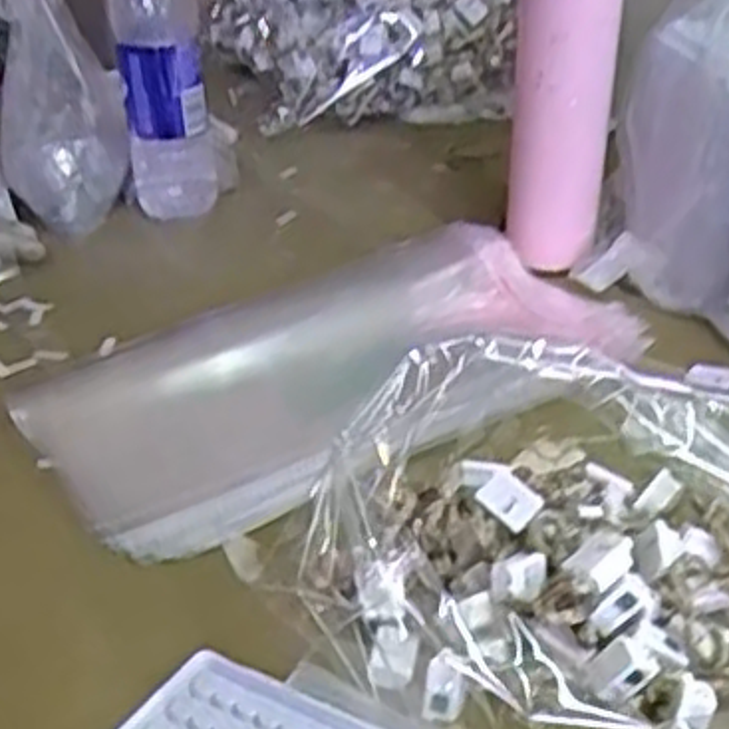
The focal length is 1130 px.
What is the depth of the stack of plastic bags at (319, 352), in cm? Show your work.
Endpoints: (90, 528), (621, 304)
Actual size ≈ 34.8 cm
Size in the image = √((621 - 90)² + (528 - 304)²) = 576 px
Distance from the camera = focal length · actual size / size in the image = 1130 · 34.8 / 576 = 68.3 cm
